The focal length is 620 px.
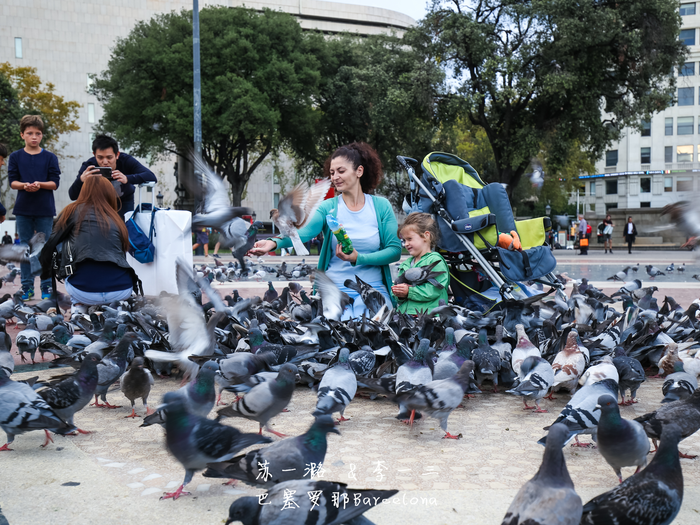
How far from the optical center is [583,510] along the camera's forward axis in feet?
6.37

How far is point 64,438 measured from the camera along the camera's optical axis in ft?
10.1

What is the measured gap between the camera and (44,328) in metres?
5.22

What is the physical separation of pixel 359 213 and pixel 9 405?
2985mm

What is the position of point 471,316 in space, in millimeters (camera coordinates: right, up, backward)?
(995, -439, -5051)

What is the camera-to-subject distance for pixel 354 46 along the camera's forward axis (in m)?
32.8

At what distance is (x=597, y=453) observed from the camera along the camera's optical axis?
2862mm

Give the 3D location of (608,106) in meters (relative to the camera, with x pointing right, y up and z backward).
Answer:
(9.69, 5.87, -23.13)

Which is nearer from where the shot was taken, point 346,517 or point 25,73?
point 346,517

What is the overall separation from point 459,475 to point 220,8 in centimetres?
3049

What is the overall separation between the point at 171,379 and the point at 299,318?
1339 millimetres

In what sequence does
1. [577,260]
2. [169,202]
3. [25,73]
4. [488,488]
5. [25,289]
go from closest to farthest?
1. [488,488]
2. [25,289]
3. [577,260]
4. [25,73]
5. [169,202]

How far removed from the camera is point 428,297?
495 centimetres

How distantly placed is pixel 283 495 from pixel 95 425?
6.12 feet

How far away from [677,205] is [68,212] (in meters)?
4.70

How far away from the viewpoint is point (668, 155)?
61647mm

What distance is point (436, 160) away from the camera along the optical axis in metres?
5.89

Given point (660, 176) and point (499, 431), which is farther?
point (660, 176)

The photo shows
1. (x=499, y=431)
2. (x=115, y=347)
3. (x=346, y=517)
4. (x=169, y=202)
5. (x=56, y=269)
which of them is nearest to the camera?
(x=346, y=517)

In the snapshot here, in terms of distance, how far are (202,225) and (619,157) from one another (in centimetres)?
6813

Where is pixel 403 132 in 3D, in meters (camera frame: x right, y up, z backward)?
(2.63, 6.40, -30.35)

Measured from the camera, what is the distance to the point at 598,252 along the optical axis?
27367 mm

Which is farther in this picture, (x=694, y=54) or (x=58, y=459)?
(x=694, y=54)
